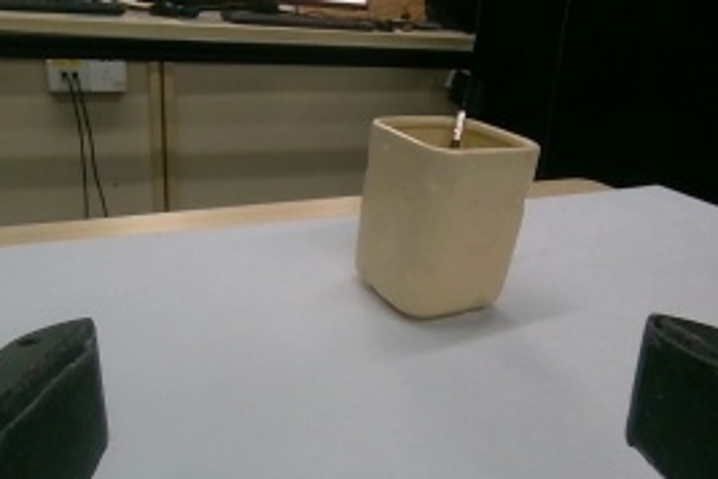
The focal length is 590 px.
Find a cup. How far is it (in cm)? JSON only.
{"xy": [445, 192], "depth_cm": 31.9}
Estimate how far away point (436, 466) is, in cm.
25.5
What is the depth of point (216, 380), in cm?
29.6
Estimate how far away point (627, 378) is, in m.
0.33
